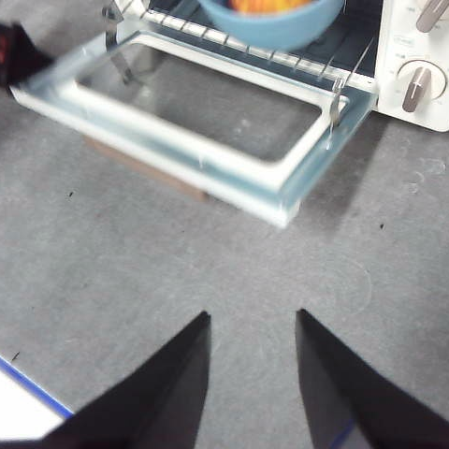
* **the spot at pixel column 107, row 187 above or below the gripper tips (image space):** above
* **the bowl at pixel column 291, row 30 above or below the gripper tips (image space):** above
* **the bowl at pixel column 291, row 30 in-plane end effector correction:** right by 0.026 m and up by 0.090 m
